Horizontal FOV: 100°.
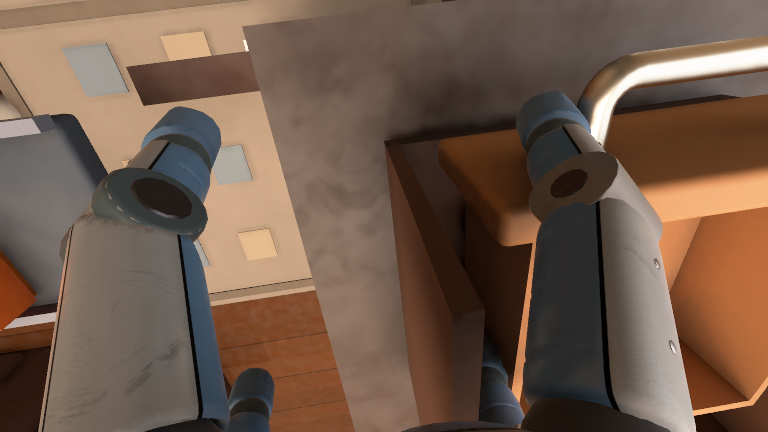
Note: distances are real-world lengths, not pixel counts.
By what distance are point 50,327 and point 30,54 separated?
1136 millimetres

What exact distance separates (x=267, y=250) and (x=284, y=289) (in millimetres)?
209

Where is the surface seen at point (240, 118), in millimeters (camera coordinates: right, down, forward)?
(-463, -315, 1043)

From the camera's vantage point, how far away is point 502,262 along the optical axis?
14.7cm

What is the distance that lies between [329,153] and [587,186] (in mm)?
159

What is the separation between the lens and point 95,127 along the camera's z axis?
101.0 centimetres

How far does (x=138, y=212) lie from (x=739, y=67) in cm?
18.4

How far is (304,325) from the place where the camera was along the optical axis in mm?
1537

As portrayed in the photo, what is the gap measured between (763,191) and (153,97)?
39.7cm

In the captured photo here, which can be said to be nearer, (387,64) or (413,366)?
(387,64)

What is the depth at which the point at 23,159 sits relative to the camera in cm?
17.0

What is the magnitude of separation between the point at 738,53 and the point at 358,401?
1.189 ft

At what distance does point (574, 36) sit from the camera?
0.187 m

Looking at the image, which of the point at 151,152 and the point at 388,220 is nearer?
the point at 151,152

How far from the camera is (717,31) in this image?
194 mm

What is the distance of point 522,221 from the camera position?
10.2cm

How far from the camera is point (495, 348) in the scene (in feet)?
0.573

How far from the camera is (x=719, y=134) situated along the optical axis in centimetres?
13.3

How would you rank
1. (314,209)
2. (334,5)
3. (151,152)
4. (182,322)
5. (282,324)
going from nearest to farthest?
(182,322)
(151,152)
(314,209)
(334,5)
(282,324)

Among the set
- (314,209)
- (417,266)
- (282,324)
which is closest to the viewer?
(417,266)

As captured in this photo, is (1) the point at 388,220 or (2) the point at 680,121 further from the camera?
(1) the point at 388,220

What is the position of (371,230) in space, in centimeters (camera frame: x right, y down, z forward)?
(-0.9, 1.1, 23.5)

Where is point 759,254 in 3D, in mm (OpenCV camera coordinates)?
(204, 21, 175)
